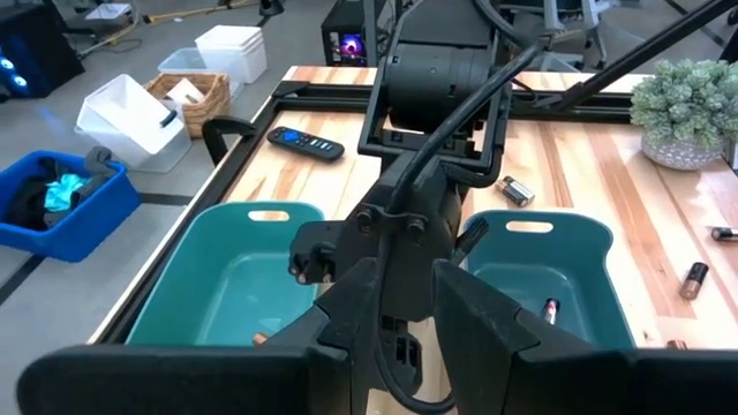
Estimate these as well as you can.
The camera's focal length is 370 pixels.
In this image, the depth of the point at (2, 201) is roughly 1.71 m.
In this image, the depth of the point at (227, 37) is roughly 2.57 m.
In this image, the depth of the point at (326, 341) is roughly 0.06 m.
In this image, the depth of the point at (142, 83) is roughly 2.85 m.
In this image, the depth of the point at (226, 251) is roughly 0.44 m.
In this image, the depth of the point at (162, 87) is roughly 2.27 m.
